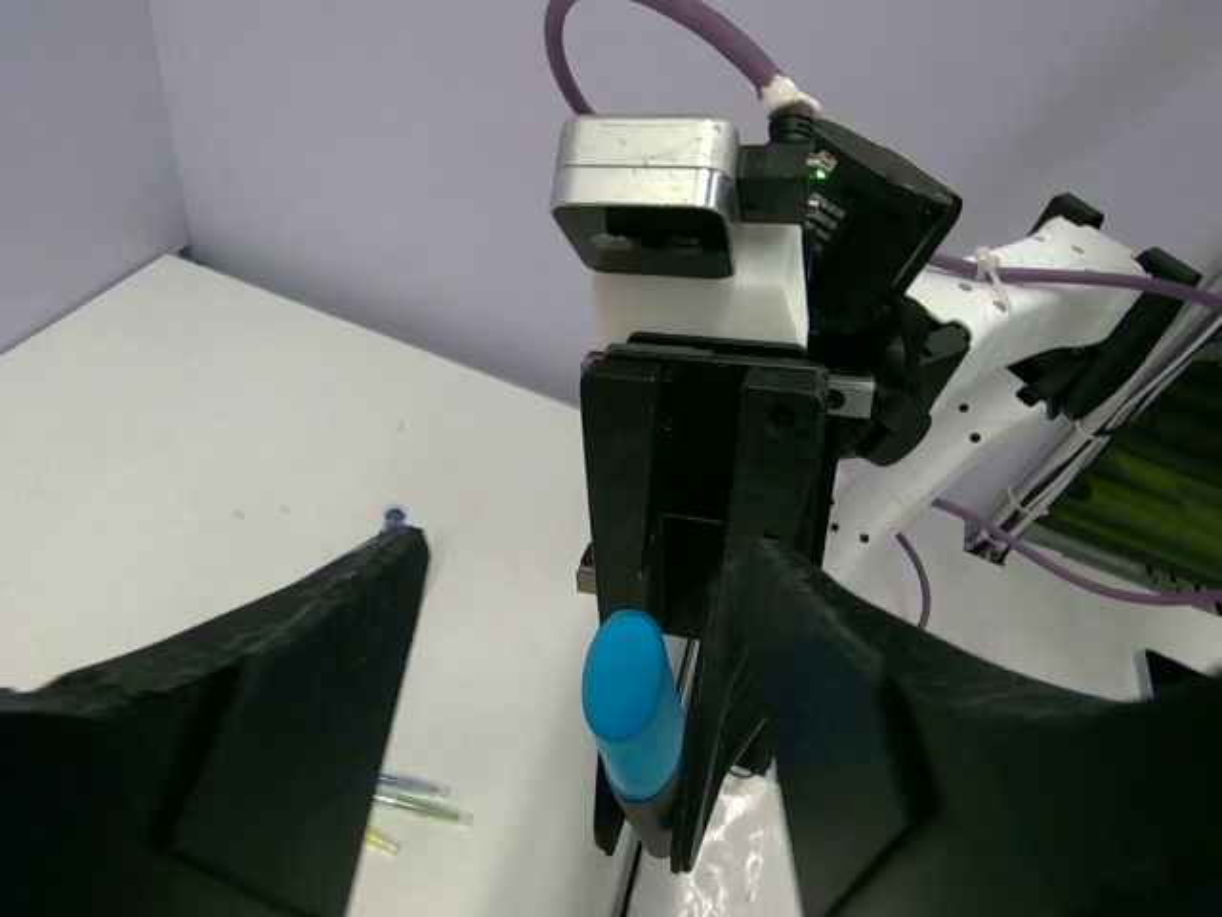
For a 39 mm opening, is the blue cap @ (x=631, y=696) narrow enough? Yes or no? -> yes
